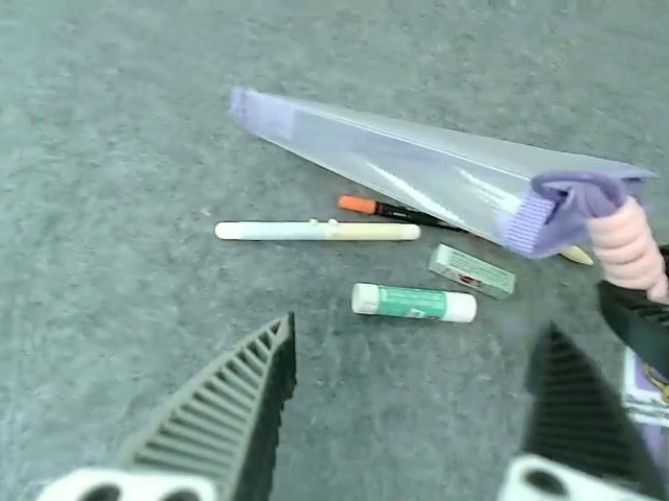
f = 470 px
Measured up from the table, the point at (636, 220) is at 19 cm.
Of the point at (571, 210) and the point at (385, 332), the point at (385, 332) is lower.
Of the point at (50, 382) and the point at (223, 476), the point at (223, 476) is higher.
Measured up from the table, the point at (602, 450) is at 22 cm.
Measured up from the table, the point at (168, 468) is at 20 cm.
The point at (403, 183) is 13 cm above the table.
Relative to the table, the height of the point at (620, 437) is 22 cm.
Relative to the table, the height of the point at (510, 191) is 17 cm.
